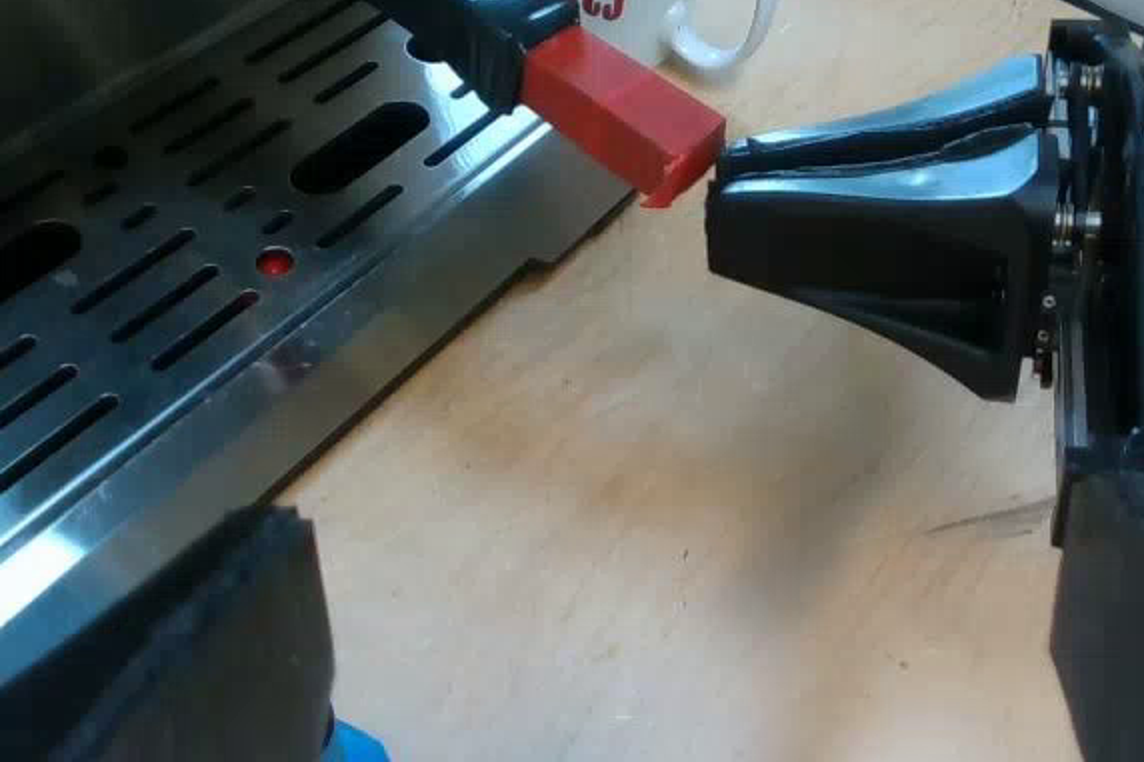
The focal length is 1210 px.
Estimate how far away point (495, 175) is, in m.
0.399
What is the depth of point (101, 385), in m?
0.323
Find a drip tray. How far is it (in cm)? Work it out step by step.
Pixel: (247, 243)
Opposite edges: (83, 122), (333, 432)
Span in the image = √((333 - 83)² + (432 - 122)²) = 398 px
Physical span ≈ 13.0 cm
Distance from the camera = focal length · physical span / span in the image = 1210 · 13.0 / 398 = 39.5 cm
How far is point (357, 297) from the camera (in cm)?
35.9
